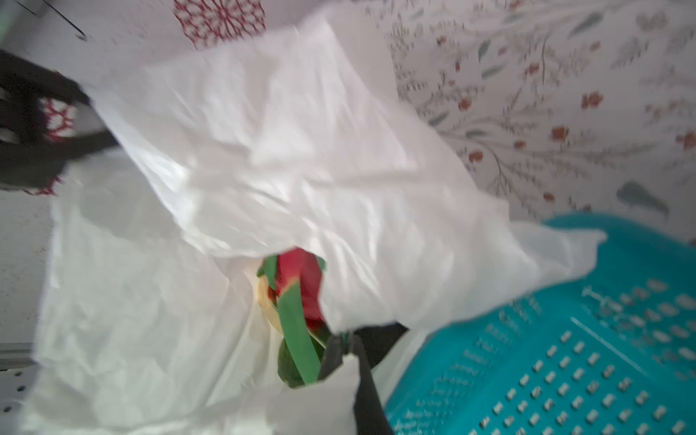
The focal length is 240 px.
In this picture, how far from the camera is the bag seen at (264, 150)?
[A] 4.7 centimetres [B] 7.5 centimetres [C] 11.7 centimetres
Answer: C
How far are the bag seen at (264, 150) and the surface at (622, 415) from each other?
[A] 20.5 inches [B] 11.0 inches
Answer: B
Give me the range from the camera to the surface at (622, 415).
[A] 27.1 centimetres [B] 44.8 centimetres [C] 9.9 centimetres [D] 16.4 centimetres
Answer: D
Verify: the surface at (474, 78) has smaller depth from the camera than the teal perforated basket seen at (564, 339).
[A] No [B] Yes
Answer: A
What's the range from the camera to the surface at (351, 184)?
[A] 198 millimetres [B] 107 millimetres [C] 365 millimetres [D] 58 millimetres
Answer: B
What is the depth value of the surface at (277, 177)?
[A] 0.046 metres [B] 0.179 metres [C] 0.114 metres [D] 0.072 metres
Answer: C
